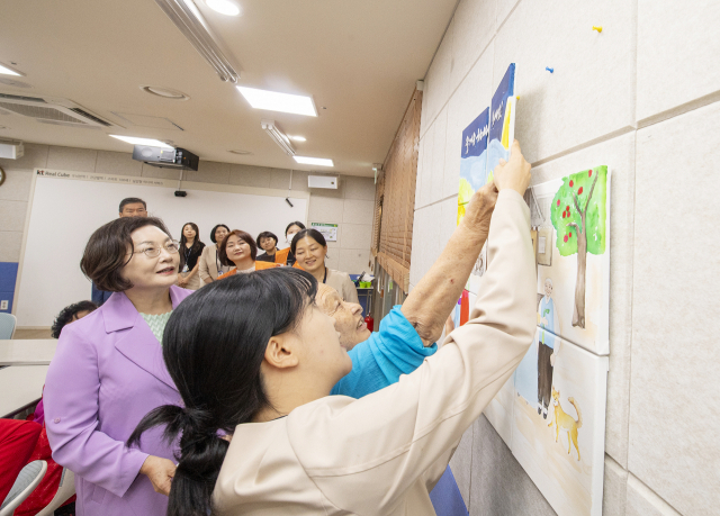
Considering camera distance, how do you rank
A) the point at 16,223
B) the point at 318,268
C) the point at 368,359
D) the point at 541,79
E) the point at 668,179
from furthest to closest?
the point at 16,223 → the point at 318,268 → the point at 368,359 → the point at 541,79 → the point at 668,179

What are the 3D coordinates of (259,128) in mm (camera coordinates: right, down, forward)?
(-1198, -1540, 3934)

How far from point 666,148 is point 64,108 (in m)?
4.96

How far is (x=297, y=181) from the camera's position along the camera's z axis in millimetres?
6438

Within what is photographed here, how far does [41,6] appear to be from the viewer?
1891mm

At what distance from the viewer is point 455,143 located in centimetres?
147

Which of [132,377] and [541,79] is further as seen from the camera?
[132,377]

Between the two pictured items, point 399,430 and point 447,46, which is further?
point 447,46

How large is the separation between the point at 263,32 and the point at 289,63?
1.22 ft

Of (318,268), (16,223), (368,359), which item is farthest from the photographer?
(16,223)

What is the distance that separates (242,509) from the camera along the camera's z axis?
1.96 ft

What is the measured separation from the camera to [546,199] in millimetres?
753

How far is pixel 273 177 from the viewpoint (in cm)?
637

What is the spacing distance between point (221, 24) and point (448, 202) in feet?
5.66

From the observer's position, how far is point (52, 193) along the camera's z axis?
5.79 meters

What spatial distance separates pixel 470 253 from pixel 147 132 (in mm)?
5002

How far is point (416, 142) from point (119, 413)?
2.28 meters

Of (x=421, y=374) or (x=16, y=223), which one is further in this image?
(x=16, y=223)

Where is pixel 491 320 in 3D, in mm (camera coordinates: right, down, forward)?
(239, 115, 602)

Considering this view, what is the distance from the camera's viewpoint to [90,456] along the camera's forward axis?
1065 mm

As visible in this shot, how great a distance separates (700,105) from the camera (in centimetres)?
43

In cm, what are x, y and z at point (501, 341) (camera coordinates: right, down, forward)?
(25, 15, 60)

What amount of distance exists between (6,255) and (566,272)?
8.15 meters
